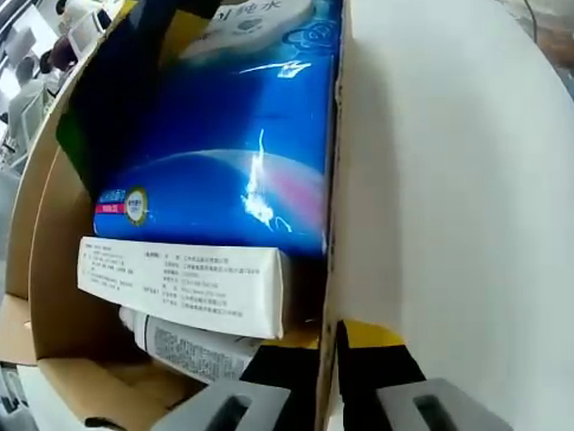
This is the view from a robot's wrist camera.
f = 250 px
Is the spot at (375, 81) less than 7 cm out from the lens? nope
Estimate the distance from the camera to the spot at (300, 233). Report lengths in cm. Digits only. 8.0
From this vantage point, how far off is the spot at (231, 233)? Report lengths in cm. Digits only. 8.5
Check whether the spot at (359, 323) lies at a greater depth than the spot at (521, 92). nope
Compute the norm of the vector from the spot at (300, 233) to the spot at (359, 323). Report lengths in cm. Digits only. 4.6
